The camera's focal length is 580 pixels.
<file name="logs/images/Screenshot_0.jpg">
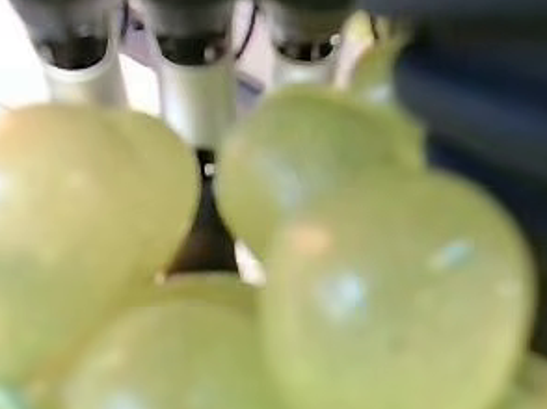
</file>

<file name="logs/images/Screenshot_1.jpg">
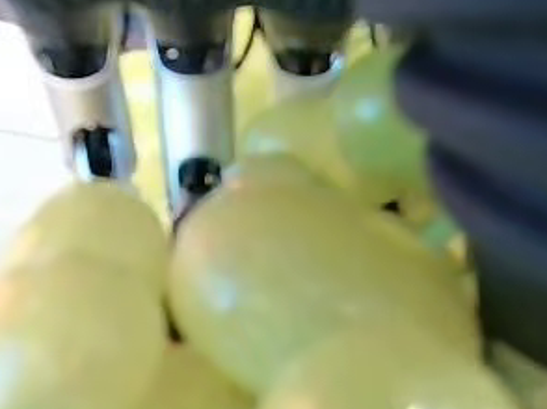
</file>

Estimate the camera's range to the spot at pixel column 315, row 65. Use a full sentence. The distance between the lens and the spot at pixel column 315, row 65 is 13.1 cm.
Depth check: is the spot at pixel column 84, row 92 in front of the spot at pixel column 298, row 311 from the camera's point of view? No.
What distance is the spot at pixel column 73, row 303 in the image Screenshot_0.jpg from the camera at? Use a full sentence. The estimated depth of the spot at pixel column 73, row 303 in the image Screenshot_0.jpg from the camera is 6.8 cm.
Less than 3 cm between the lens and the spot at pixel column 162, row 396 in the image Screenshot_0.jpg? No.
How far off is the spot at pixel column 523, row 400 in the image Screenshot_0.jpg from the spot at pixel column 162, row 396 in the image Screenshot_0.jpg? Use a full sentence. The straight-line distance between the spot at pixel column 162, row 396 in the image Screenshot_0.jpg and the spot at pixel column 523, row 400 in the image Screenshot_0.jpg is 4.1 cm.
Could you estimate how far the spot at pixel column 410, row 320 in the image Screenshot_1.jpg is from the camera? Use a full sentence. The spot at pixel column 410, row 320 in the image Screenshot_1.jpg sits 6.1 cm from the camera.
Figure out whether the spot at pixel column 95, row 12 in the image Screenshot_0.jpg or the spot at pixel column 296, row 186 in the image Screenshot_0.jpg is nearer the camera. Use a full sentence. Weighing the spot at pixel column 296, row 186 in the image Screenshot_0.jpg against the spot at pixel column 95, row 12 in the image Screenshot_0.jpg for camera distance, the nearer is the spot at pixel column 296, row 186 in the image Screenshot_0.jpg.
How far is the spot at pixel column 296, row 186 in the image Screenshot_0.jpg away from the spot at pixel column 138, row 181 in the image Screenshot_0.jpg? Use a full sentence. Taking depth into account, the spot at pixel column 296, row 186 in the image Screenshot_0.jpg and the spot at pixel column 138, row 181 in the image Screenshot_0.jpg are 2.1 cm apart.
